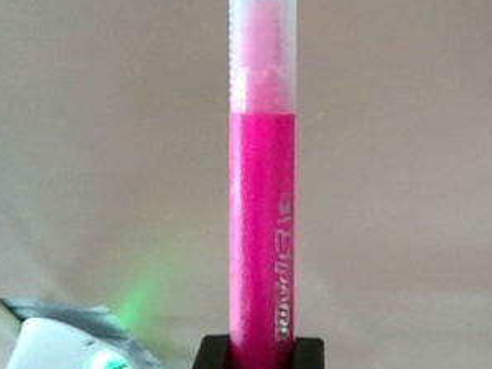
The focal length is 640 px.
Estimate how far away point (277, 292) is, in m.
0.146
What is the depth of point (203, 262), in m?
0.574
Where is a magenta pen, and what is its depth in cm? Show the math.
Location: (262, 79)
Endpoints: (229, 238), (293, 238)
Size in pixels = 293 - 229 = 64 px
Actual size: about 1.5 cm
Depth = focal length * actual size / size in pixels = 640 * 1.5 / 64 = 15.0 cm
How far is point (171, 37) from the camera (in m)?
0.386
